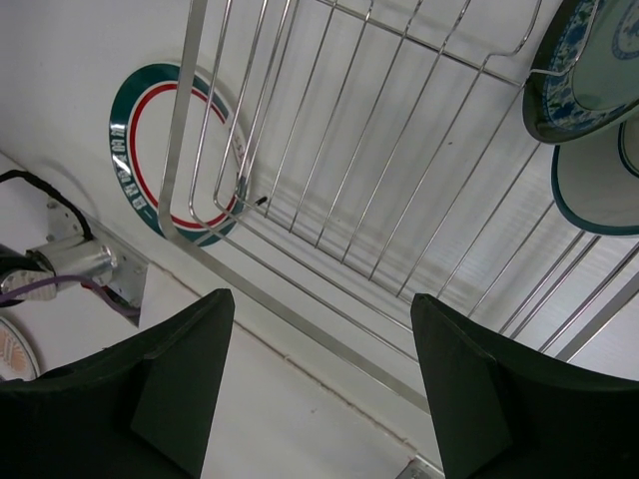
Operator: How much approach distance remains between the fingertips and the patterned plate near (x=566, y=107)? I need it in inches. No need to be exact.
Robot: 5 in
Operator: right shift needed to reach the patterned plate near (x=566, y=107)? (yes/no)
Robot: yes
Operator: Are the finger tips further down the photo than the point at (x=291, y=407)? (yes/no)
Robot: no
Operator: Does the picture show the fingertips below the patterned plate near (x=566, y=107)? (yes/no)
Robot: yes
